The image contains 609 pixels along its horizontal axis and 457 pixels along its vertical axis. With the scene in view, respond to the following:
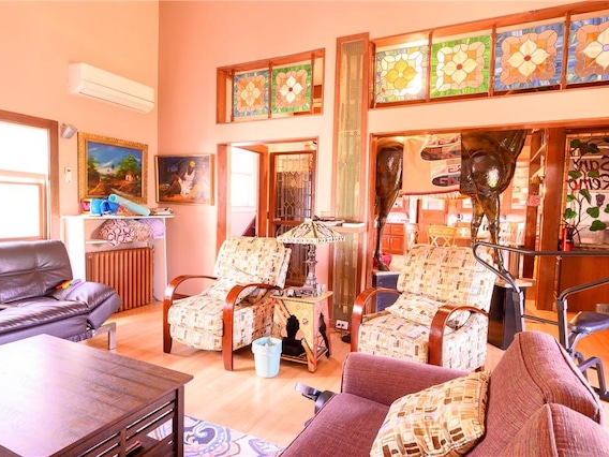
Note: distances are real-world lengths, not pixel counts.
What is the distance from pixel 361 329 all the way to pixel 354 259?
1.24m

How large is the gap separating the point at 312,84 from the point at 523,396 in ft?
12.3

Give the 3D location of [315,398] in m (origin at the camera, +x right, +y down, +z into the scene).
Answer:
(0.05, 0.79, 1.74)

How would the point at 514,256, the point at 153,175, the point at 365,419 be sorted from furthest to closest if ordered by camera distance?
the point at 514,256
the point at 153,175
the point at 365,419

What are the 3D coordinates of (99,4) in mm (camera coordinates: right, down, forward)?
(-2360, -2569, 4238)

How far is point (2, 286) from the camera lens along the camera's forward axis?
9.97ft

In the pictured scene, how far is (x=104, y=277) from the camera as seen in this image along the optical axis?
13.9 ft

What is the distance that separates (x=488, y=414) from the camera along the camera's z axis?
3.60 ft

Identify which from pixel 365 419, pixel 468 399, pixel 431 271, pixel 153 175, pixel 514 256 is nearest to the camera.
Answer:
pixel 468 399

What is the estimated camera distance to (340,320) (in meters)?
3.96

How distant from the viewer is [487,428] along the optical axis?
1.05 metres

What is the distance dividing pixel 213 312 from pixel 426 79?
291 centimetres

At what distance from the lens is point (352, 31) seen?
149 inches

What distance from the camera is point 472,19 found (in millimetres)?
3289

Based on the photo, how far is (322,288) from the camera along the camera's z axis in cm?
327

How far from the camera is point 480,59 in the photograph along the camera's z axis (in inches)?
133

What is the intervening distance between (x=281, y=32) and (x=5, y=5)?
2.63 m

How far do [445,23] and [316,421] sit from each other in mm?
3479

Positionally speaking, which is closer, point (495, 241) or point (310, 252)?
point (310, 252)

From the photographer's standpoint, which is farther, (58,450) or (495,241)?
(495,241)

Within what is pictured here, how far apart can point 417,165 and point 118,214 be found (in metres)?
3.44

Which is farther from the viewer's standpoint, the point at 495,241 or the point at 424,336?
the point at 495,241

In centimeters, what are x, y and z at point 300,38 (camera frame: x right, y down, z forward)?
(-4, -209, 407)
